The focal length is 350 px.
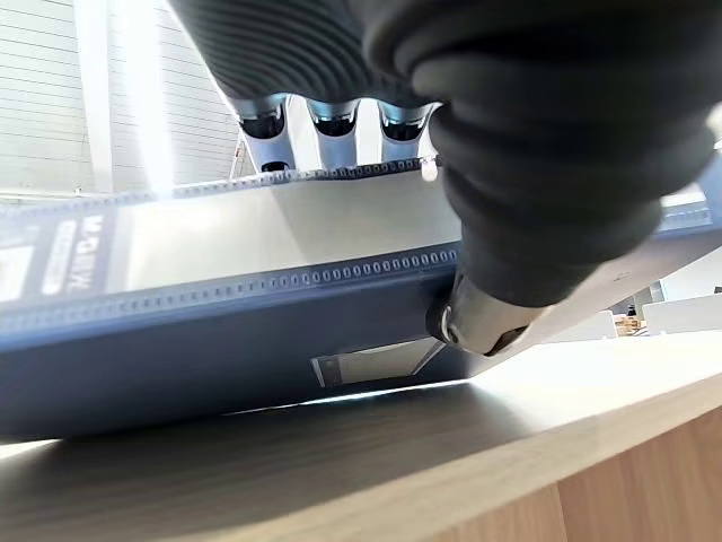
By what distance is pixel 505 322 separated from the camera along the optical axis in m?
0.085

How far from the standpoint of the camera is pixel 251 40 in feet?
0.241

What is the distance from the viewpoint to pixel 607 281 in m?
0.122

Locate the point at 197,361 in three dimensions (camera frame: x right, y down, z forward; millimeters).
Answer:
(-55, 23, 114)

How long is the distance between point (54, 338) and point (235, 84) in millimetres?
77

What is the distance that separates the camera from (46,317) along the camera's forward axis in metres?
0.087

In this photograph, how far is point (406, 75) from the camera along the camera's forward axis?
2.40 inches

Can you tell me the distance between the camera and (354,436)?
0.151m

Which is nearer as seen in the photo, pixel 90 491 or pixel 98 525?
pixel 98 525

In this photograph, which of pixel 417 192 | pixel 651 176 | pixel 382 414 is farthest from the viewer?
pixel 382 414

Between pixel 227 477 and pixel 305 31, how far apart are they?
0.128 m

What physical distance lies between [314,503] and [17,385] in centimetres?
9.8

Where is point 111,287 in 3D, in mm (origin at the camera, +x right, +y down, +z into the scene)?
(-66, -1, 90)

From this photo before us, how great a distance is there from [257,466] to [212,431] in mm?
74

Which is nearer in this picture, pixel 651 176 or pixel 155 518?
pixel 651 176

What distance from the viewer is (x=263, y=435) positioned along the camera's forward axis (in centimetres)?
16.7

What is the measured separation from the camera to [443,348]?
6.52 inches

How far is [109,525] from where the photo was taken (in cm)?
9.1

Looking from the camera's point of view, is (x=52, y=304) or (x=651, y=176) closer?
(x=651, y=176)

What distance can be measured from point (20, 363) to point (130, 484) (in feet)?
0.176

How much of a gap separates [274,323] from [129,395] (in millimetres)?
79

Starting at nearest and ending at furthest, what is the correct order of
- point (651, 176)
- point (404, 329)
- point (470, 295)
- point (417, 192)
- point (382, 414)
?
point (651, 176) < point (470, 295) < point (417, 192) < point (404, 329) < point (382, 414)

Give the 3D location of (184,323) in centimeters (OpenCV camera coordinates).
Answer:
(-4.7, 0.8, 9.0)
